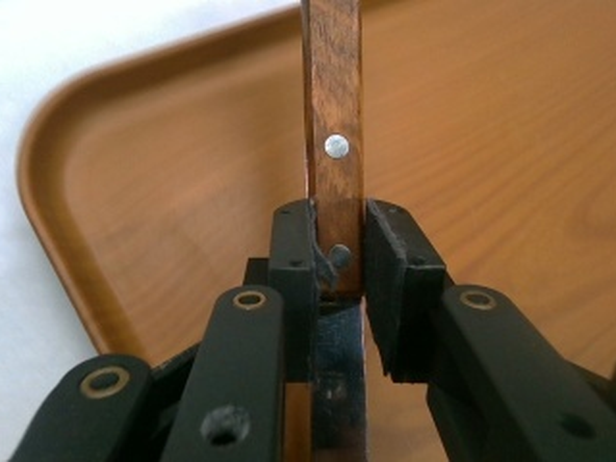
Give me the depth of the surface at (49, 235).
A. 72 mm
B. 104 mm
B
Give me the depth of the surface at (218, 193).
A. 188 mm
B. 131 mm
B
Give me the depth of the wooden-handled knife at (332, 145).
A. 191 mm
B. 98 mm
B
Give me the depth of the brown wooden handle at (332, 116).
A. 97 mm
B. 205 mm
A
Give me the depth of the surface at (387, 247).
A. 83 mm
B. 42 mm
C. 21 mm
A
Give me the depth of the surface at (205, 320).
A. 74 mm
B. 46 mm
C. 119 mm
C
